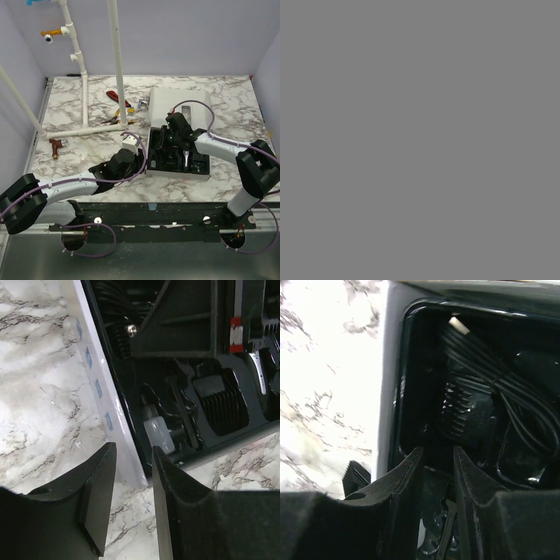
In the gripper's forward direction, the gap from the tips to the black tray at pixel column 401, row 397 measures twenty-two millimetres.
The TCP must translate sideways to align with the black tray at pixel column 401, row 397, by twenty-two millimetres left.
